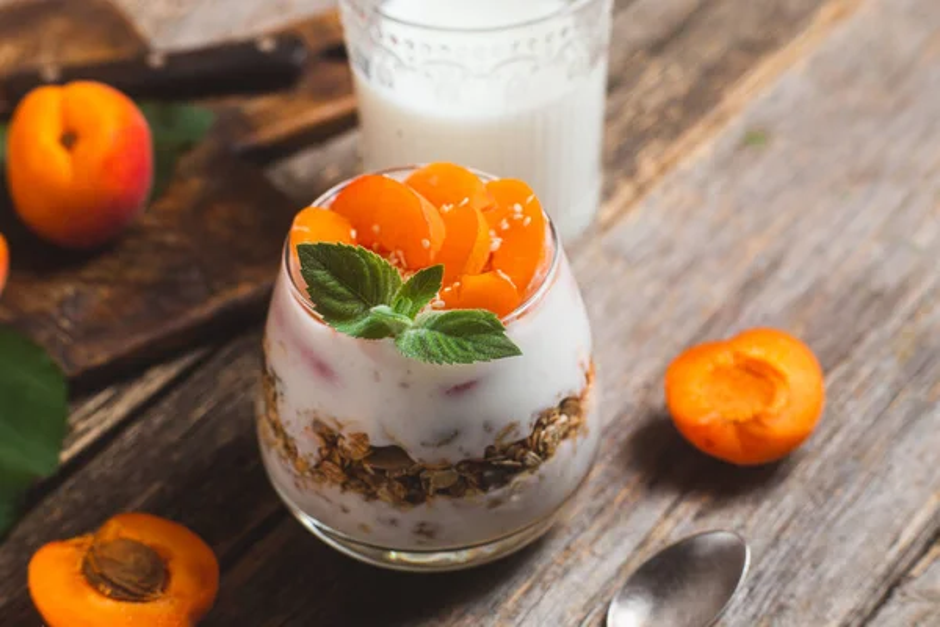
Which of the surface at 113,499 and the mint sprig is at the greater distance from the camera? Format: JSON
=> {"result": "surface at 113,499"}
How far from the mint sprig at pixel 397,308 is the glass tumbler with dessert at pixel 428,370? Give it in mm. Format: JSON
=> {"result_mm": 18}
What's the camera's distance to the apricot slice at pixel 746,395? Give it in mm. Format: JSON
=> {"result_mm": 548}
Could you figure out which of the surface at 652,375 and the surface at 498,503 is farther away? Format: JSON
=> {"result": "surface at 652,375"}
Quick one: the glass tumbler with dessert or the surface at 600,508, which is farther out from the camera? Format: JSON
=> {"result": "surface at 600,508"}
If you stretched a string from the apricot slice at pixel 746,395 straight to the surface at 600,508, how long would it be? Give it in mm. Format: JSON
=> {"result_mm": 54}
